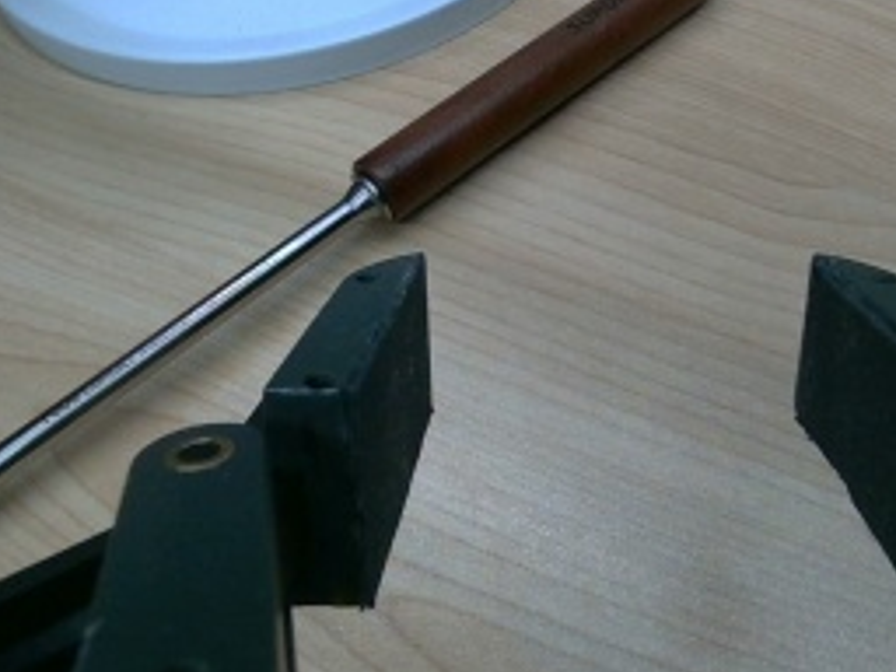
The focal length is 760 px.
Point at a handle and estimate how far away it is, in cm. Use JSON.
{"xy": [505, 103], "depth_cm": 19.0}
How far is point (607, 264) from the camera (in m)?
0.180
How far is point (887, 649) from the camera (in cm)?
13.4
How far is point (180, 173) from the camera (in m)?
0.200
